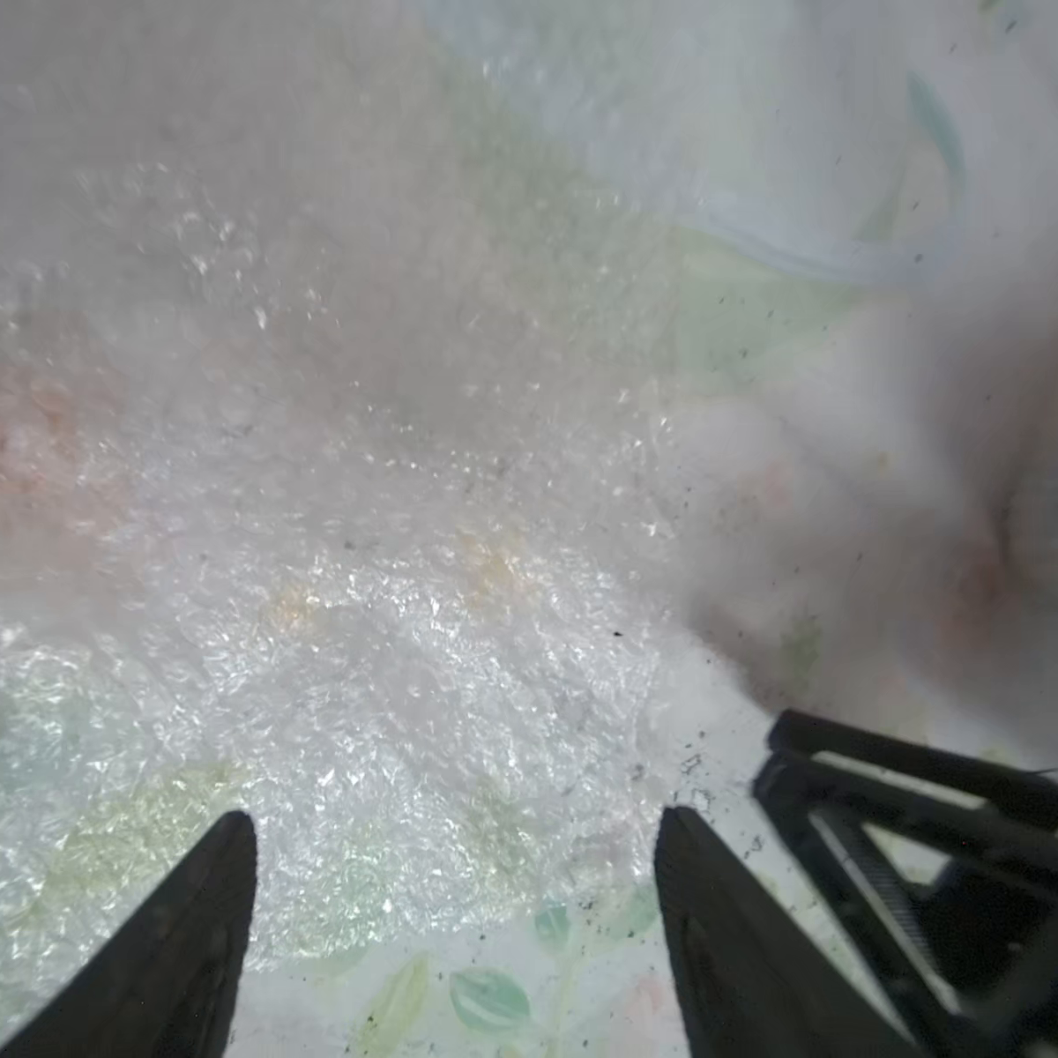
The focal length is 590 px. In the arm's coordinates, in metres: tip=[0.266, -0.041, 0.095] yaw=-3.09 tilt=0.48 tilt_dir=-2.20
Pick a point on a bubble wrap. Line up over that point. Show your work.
Bubble wrap: pixel (369, 642)
Where the gripper would land: (380, 670)
Error right in the picture ≈ -0.004 m
Error up in the picture ≈ 0.008 m
Picture right, in the arm's axes = (cos(yaw), sin(yaw)) = (cos(-3.09), sin(-3.09)) = (-0.999, -0.052)
Picture up, in the arm's axes = (-sin(yaw), cos(yaw)) = (0.052, -0.999)
Move = error right × picture right + error up × picture up = -0.004 × (-0.999, -0.052) + 0.008 × (0.052, -0.999) = (0.004, -0.008) m
Goal = tip + move = (0.266, -0.041) + (0.004, -0.008) = (0.270, -0.049) m
Distance to move = √(0.004² + (-0.008)²) = 0.009 m
Lined up before the move (within 0.02 m)? 0.009 < 0.02, so yes
